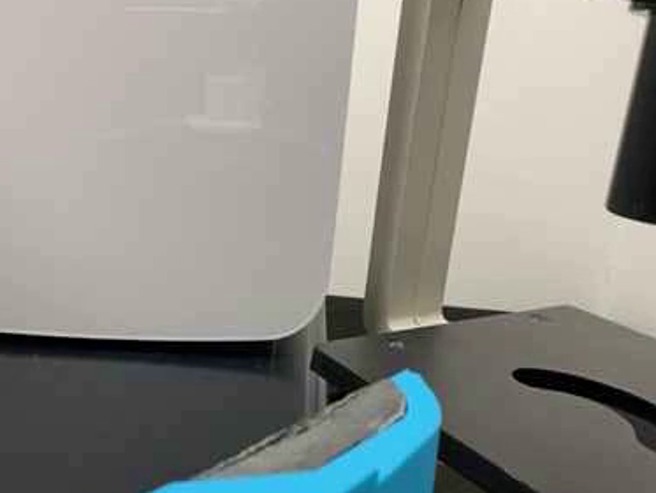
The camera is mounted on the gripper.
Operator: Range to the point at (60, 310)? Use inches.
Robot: 17.1 in
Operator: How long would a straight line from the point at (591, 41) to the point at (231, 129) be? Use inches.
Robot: 21.0 in
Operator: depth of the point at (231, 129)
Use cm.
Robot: 40.0 cm
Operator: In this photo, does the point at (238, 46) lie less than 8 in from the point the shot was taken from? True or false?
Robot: False
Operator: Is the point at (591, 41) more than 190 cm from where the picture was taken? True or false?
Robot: False
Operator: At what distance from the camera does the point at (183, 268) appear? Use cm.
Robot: 42.5 cm
